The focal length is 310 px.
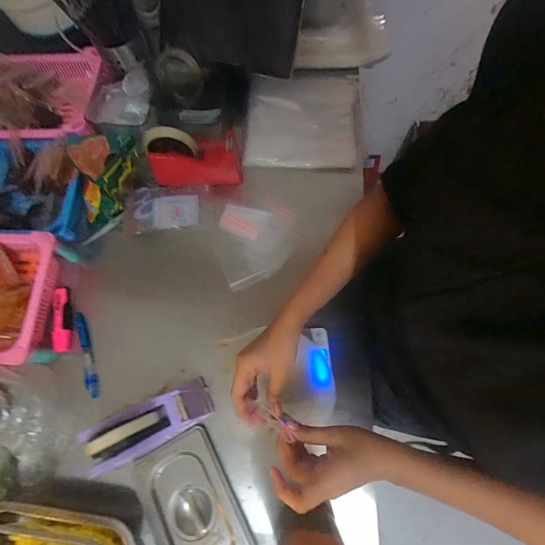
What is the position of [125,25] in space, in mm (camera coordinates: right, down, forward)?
(-292, -488, 593)

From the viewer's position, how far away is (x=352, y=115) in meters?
0.572

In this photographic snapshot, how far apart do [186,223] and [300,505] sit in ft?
1.406

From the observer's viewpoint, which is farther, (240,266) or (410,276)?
(240,266)

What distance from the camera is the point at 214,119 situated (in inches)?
23.74

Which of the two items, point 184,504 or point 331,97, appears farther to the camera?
point 331,97

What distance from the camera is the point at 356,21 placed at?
0.553 metres

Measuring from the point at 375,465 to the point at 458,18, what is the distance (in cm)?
94.1

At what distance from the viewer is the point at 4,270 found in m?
0.487

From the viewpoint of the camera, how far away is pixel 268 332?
0.362m

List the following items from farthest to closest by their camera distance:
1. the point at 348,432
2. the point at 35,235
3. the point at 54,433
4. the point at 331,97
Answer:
1. the point at 331,97
2. the point at 35,235
3. the point at 54,433
4. the point at 348,432

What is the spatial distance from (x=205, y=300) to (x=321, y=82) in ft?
1.525

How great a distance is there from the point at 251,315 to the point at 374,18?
58.2cm

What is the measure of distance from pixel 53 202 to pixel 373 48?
2.285ft

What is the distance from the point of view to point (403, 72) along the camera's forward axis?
31.78 inches

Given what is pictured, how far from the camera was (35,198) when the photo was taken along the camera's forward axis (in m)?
0.549

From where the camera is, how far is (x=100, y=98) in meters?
0.536

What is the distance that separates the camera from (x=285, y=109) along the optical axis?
567mm

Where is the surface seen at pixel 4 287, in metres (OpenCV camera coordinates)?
(-0.406, 0.023, 0.449)

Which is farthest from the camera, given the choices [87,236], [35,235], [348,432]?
[87,236]

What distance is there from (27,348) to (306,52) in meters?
0.659

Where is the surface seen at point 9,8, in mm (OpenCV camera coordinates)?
(-608, -610, 681)

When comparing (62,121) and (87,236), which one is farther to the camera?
(62,121)
